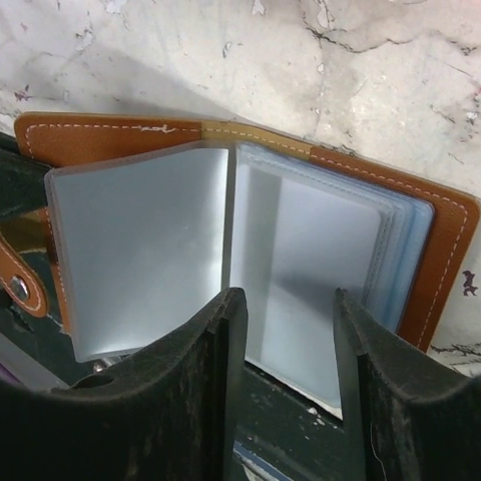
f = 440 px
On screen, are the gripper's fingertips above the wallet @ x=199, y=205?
no
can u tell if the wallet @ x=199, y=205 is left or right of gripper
left
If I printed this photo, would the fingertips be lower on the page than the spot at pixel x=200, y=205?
yes
